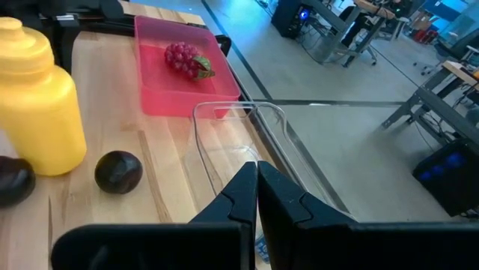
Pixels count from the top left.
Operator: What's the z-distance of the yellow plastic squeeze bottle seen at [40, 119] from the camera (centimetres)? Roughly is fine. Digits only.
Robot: 24
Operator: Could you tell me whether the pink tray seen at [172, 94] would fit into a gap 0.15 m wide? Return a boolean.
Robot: False
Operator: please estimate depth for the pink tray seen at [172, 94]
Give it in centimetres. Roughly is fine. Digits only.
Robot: 42
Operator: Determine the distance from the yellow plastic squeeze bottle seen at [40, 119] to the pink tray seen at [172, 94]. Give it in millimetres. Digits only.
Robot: 204
